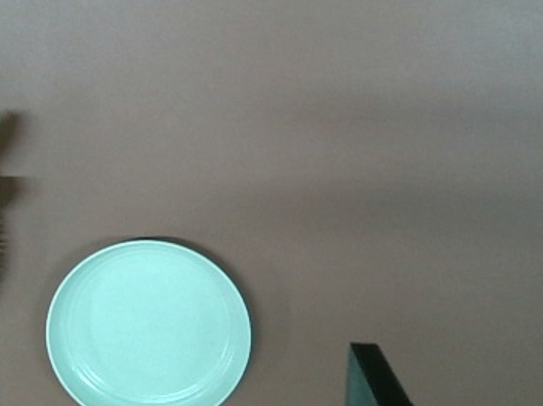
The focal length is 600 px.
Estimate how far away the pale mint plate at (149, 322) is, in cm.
58.8
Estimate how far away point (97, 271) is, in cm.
58.4
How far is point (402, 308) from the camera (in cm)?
59.8
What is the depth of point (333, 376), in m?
0.611
